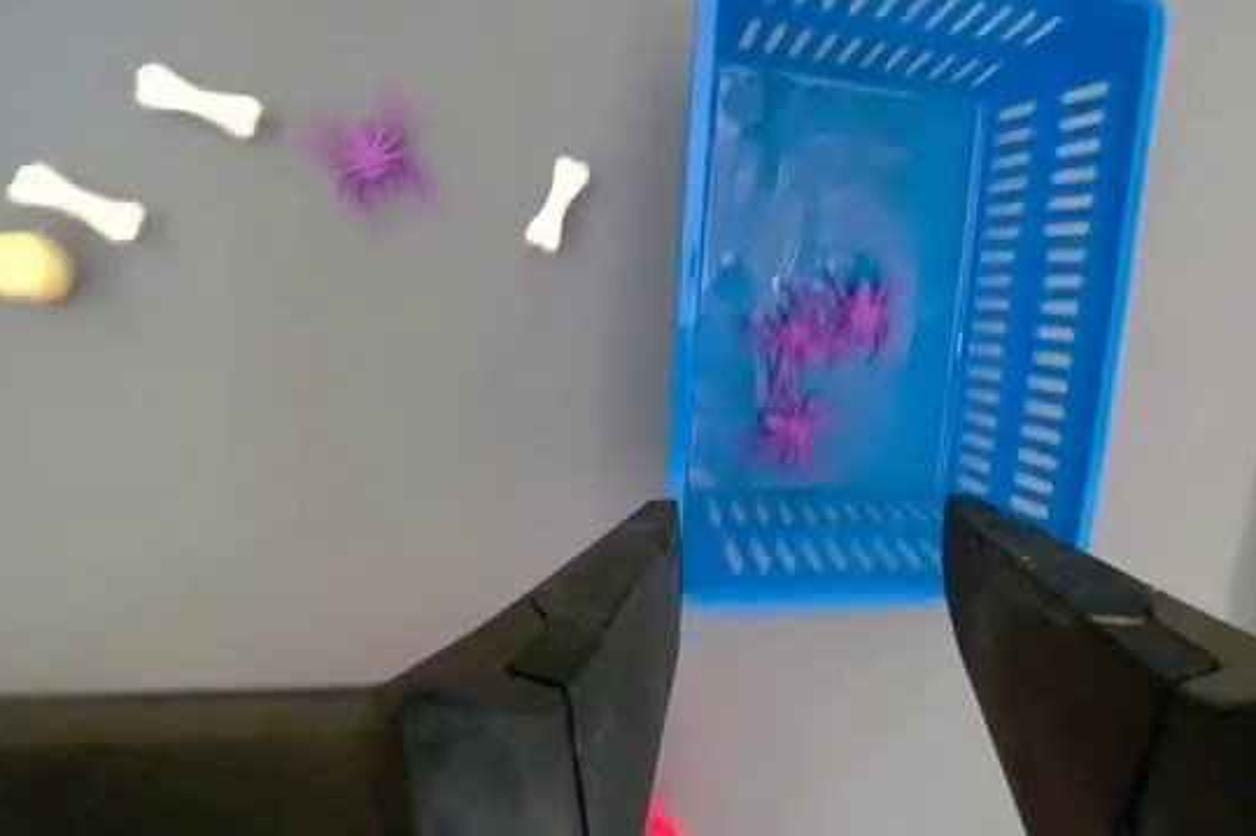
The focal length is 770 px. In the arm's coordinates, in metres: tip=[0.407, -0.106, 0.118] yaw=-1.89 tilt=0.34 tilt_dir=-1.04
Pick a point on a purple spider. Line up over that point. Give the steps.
Purple spider: at (369, 157)
Going straight down, the gripper lands at: (688, 435)
Gap right in the picture ≈ -0.081 m
Gap up in the picture ≈ 0.074 m
Picture right, in the arm's axes = (cos(yaw), sin(yaw)) = (cos(-1.89), sin(-1.89)) = (-0.314, -0.949)
Picture up, in the arm's axes = (-sin(yaw), cos(yaw)) = (0.949, -0.314)
Move = gap right × picture right + gap up × picture up = -0.081 × (-0.314, -0.949) + 0.074 × (0.949, -0.314) = (0.096, 0.054) m
Target = tip + move = (0.407, -0.106) + (0.096, 0.054) = (0.503, -0.052) m
Distance to move = √(0.096² + 0.054²) = 0.110 m
Lined up to begin with (within 0.02 m)? 0.110 ≥ 0.02, so no
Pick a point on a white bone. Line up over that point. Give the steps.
White bone: at (166, 91)
Going straight down, the gripper lands at: (688, 435)
Gap right in the picture ≈ -0.126 m
Gap up in the picture ≈ 0.087 m
Picture right, in the arm's axes = (cos(yaw), sin(yaw)) = (cos(-1.89), sin(-1.89)) = (-0.314, -0.949)
Picture up, in the arm's axes = (-sin(yaw), cos(yaw)) = (0.949, -0.314)
Move = gap right × picture right + gap up × picture up = -0.126 × (-0.314, -0.949) + 0.087 × (0.949, -0.314) = (0.122, 0.092) m
Target = tip + move = (0.407, -0.106) + (0.122, 0.092) = (0.529, -0.014) m
Distance to move = √(0.122² + 0.092²) = 0.153 m
Lined up to begin with (within 0.02 m)? 0.153 ≥ 0.02, so no
